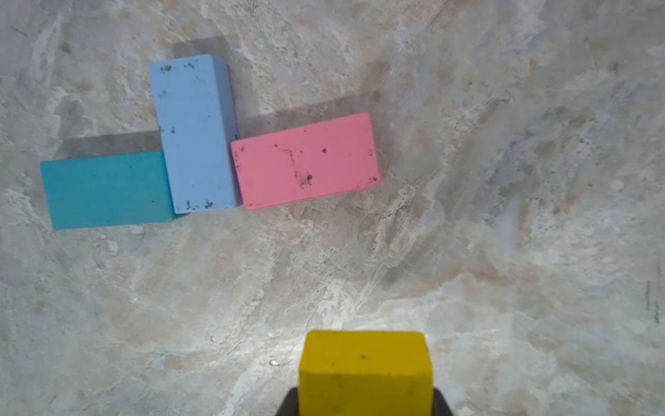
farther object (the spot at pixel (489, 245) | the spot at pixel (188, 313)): The spot at pixel (188, 313)
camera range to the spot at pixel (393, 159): 15.8 cm
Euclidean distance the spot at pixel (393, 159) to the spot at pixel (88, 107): 14.6 cm
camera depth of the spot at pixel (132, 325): 19.3 cm
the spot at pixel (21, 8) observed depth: 17.8 cm
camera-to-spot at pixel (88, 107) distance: 18.0 cm
